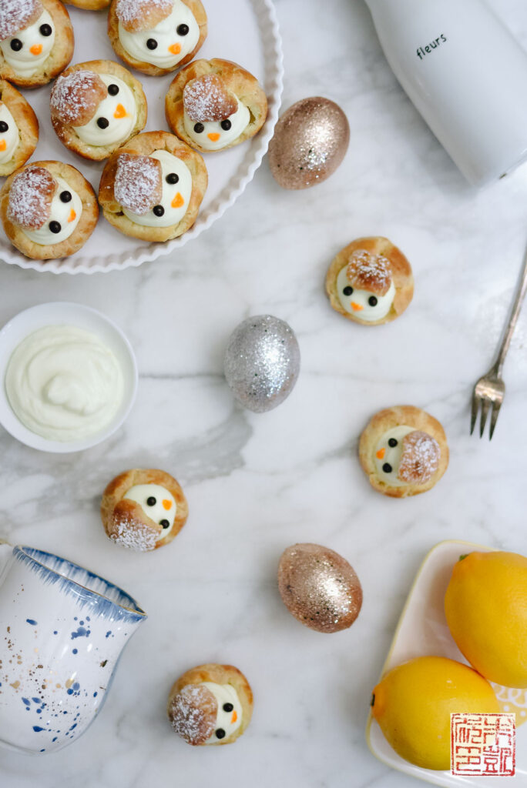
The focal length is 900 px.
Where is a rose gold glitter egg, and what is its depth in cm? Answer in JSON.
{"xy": [308, 142], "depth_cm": 50.5}
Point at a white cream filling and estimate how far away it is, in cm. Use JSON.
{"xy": [64, 382], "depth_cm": 49.9}
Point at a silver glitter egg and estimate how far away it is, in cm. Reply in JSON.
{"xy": [262, 362], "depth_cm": 50.3}
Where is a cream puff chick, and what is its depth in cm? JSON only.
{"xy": [153, 187], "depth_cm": 46.7}
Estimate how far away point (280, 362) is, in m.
0.507
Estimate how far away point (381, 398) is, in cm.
55.7
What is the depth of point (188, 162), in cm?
48.9
